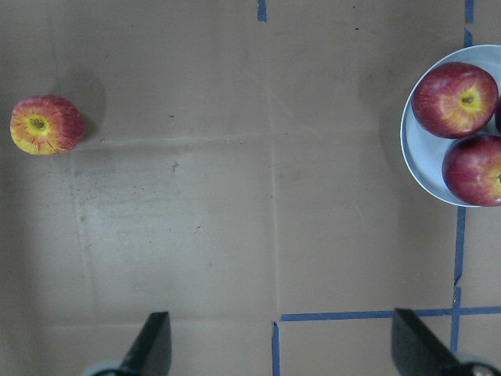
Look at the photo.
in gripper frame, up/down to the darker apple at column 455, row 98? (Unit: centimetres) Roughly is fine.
13cm up

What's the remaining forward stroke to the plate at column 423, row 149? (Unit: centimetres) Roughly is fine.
about 28cm

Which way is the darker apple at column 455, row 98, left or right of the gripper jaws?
right

